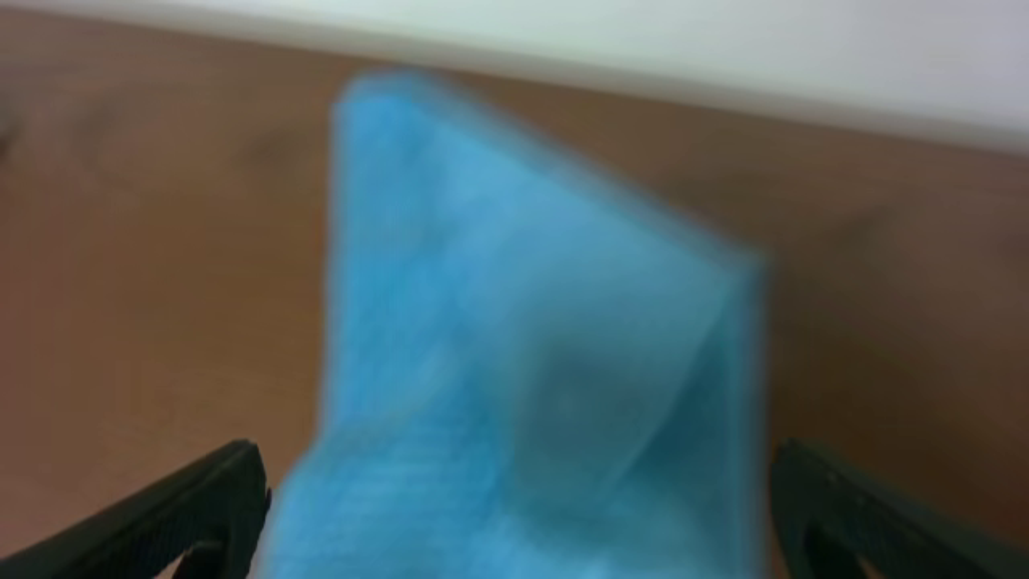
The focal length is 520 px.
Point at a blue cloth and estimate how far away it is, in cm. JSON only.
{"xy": [534, 451], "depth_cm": 22.2}
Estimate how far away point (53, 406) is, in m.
0.233
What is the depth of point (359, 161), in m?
0.289
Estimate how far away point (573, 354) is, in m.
0.240
